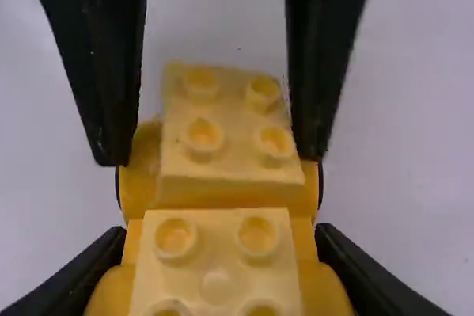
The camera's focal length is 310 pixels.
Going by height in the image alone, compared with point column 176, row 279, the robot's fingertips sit higher.
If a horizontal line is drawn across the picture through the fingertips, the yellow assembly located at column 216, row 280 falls below it.
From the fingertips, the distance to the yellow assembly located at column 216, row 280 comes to 0.034 m.
